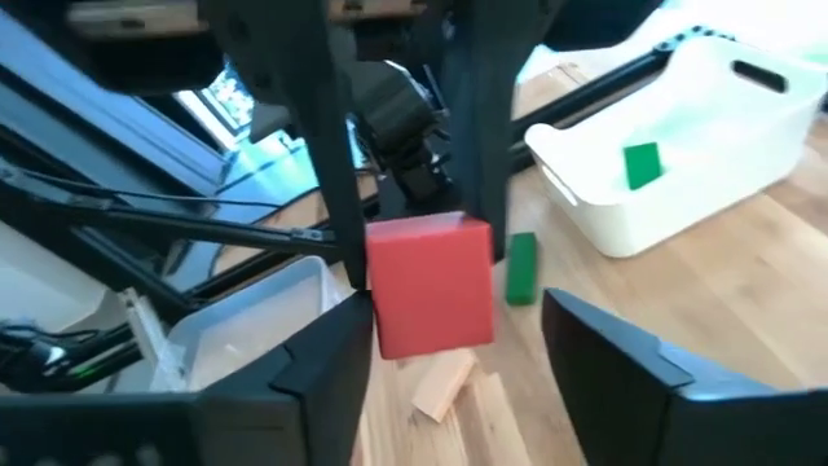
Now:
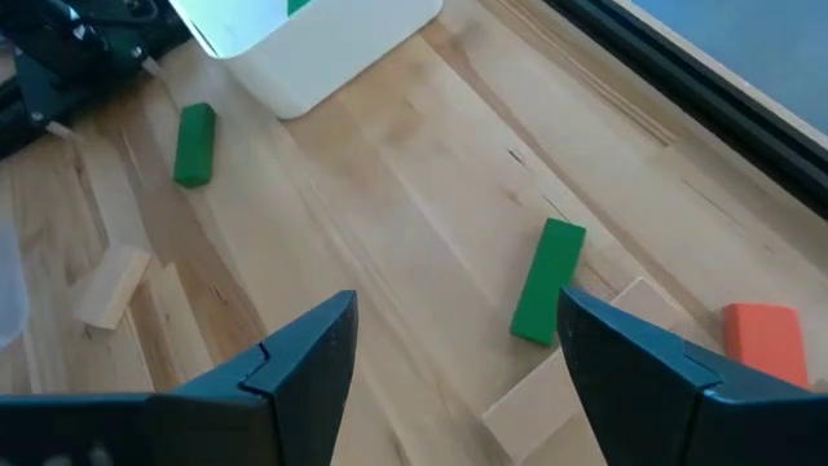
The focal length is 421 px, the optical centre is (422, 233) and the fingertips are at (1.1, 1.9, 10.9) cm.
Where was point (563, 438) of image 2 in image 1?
out of view
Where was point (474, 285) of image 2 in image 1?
out of view
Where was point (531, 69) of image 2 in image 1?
out of view
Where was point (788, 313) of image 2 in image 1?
out of view
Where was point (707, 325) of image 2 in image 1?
out of view
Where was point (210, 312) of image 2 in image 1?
[538, 435]
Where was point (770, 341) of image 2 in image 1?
out of view
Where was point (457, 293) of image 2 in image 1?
out of view
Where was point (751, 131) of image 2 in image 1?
out of view
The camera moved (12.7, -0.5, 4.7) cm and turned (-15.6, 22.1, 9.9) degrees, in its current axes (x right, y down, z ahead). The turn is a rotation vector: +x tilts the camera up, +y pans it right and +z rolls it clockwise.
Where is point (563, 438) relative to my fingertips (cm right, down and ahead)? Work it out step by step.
Same point in image 1: out of view, so can't triangulate
Estimated depth ≈ 22.9 cm
Right of the camera ≈ 7.8 cm
Down from the camera ≈ 11.3 cm
Offset = (right, down, depth) − fingertips = (7.8, 11.3, 22.9) − (1.1, 1.9, 10.9) = (6.7, 9.4, 12.0) cm
If I closed now, would that point be between the fingertips? no
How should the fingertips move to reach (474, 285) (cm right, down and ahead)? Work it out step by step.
Same point in image 1: out of view, so can't triangulate
Estimated depth ≈ 27.0 cm
Right of the camera = (x − centre x) × depth ÷ focal length = (474 − 422) × 27.0 ÷ 421 = 3.3 cm
Down from the camera = (y − centre y) × depth ÷ focal length = (285 − 233) × 27.0 ÷ 421 = 3.3 cm
Offset = (right, down, depth) − fingertips = (3.3, 3.3, 27.0) − (1.1, 1.9, 10.9) = (2.2, 1.4, 16.1) cm
If I closed now, would that point be between the fingertips? no
